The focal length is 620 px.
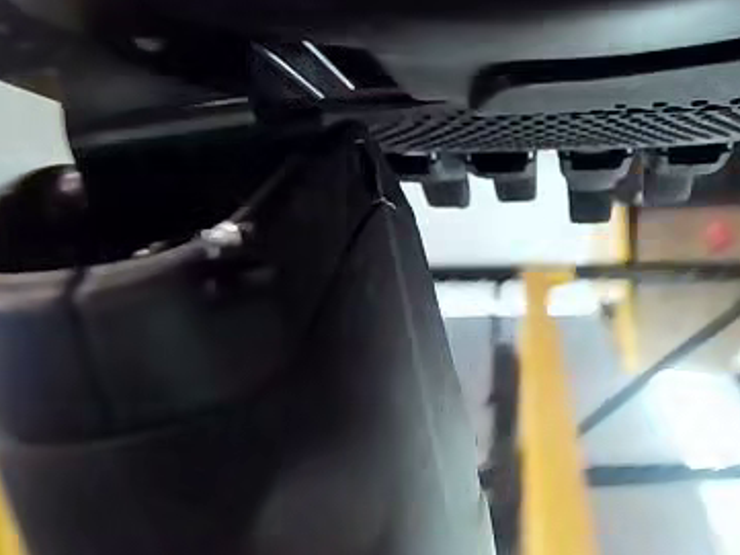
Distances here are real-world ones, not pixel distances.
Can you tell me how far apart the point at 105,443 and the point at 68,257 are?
0.020 metres

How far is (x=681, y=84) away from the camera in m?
0.060

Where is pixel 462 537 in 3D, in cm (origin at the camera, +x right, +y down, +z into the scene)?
(1.3, 3.5, 8.5)

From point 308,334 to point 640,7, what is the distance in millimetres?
40

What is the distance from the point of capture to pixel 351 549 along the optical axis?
2.59 inches

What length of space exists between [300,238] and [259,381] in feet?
0.043

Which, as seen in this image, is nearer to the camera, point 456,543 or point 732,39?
point 732,39

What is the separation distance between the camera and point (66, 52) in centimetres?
6.5

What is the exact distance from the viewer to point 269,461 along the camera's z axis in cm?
5.9

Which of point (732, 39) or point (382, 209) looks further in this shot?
point (382, 209)

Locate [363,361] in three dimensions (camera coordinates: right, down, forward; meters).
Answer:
(0.000, 0.009, 0.065)

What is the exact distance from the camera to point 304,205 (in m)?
0.061

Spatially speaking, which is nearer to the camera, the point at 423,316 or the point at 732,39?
the point at 732,39

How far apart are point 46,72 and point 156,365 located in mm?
33

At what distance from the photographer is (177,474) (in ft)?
0.187

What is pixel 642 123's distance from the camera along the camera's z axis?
0.256ft

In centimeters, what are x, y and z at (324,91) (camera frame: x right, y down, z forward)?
(-0.5, -2.0, 6.7)

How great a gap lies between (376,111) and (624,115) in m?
0.031

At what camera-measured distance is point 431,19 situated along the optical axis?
5.0 cm

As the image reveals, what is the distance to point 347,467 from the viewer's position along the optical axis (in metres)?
0.064

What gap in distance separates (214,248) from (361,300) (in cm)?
1.8
